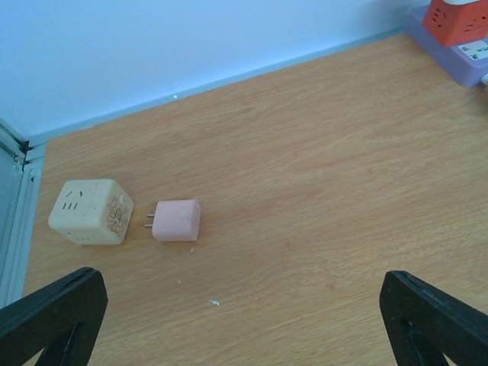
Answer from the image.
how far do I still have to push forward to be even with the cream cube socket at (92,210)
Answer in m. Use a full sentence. Counting only the direction the gripper points, the cream cube socket at (92,210) is ahead of the jaw tips by 0.176m.
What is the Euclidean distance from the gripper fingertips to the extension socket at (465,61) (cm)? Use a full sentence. The distance from the fingertips to the extension socket at (465,61) is 44.3cm.
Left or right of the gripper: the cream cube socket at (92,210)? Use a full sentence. The side of the gripper that the cream cube socket at (92,210) is on is the left.
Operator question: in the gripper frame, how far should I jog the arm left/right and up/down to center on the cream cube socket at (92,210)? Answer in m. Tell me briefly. Shift 0.150m left and 0.081m down.
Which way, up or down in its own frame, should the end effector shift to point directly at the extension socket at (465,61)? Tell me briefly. The gripper should go up.
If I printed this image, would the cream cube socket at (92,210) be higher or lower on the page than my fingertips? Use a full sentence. The cream cube socket at (92,210) is higher in the image.
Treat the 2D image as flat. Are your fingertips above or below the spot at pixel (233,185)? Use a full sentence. In the 2D image, the fingertips are below the spot at pixel (233,185).
